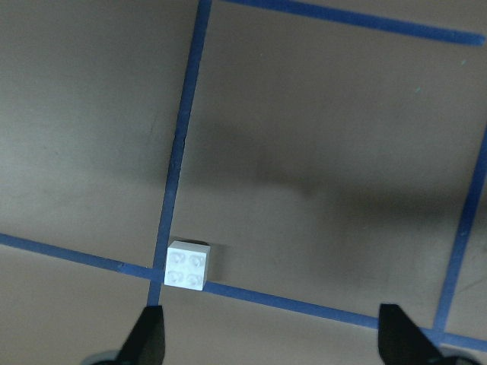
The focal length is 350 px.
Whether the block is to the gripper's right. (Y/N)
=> N
